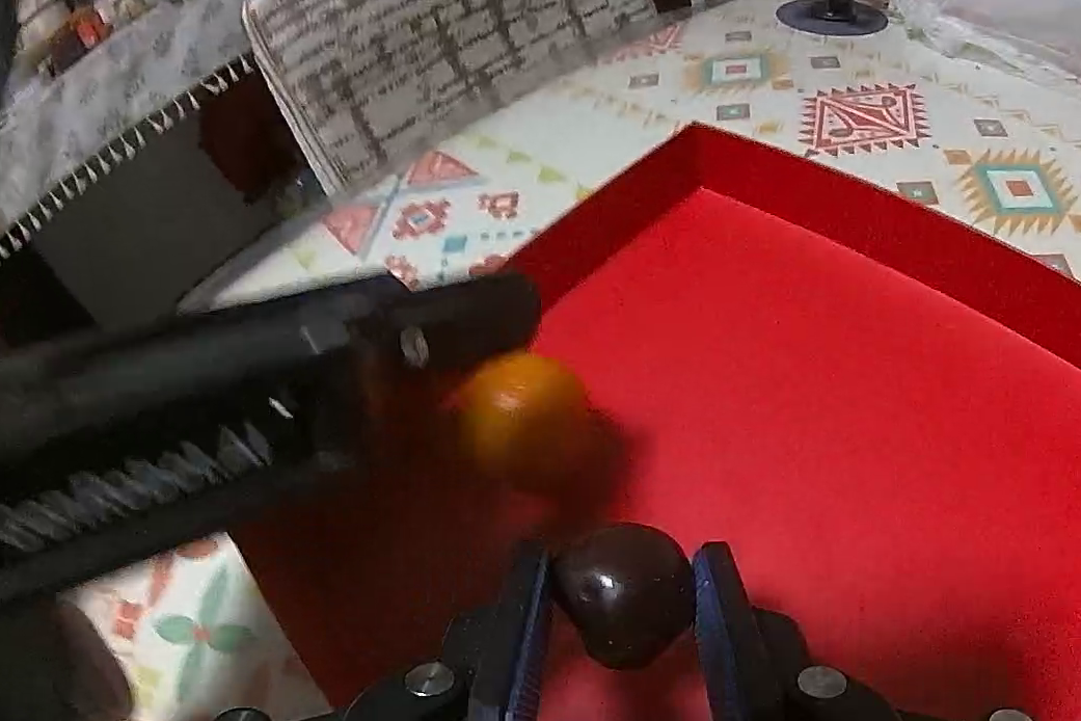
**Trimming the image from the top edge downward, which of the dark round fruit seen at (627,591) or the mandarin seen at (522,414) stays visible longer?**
The dark round fruit

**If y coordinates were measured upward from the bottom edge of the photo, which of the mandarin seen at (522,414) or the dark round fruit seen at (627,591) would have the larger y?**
The mandarin

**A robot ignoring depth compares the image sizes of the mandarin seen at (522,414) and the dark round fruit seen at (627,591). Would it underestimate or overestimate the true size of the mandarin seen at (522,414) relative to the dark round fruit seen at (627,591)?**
Underestimate

